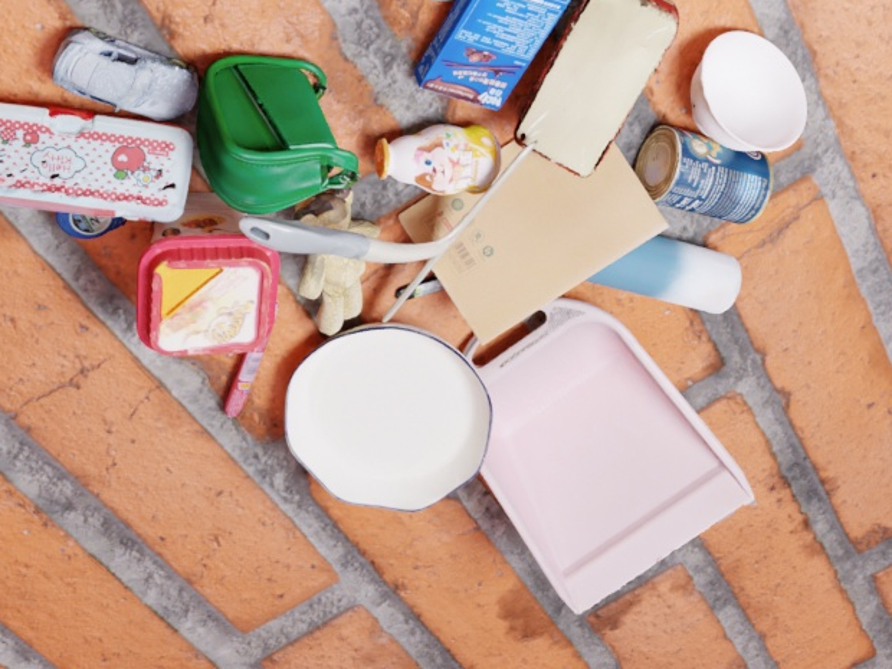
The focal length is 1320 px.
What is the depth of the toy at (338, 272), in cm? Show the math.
Edge pixels: (338, 190), (338, 332)
Actual size ≈ 13.0 cm
Size in pixels = 332 - 190 = 142 px
Distance = focal length * actual size / size in pixels = 1320 * 13.0 / 142 = 120.8 cm
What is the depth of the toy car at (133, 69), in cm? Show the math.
Edge pixels: (57, 51), (196, 101)
Actual size ≈ 12.1 cm
Size in pixels = sqrt((196 - 57)^2 + (101 - 51)^2) = 148 px
Distance = focal length * actual size / size in pixels = 1320 * 12.1 / 148 = 107.9 cm
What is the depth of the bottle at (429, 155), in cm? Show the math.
Edge pixels: (375, 159), (497, 159)
Actual size ≈ 10.9 cm
Size in pixels = 497 - 375 = 122 px
Distance = focal length * actual size / size in pixels = 1320 * 10.9 / 122 = 117.9 cm
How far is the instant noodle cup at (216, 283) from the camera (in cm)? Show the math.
Edge pixels: (207, 193), (207, 355)
Actual size ≈ 13.9 cm
Size in pixels = 355 - 193 = 162 px
Distance = focal length * actual size / size in pixels = 1320 * 13.9 / 162 = 113.3 cm
